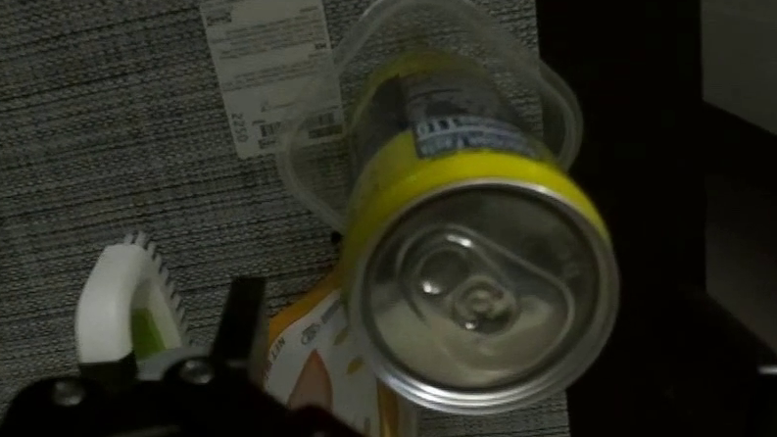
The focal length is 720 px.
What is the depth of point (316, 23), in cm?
27.2
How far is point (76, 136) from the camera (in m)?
0.291
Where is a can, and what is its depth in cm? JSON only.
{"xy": [479, 265], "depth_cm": 14.9}
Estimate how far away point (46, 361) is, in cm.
33.4
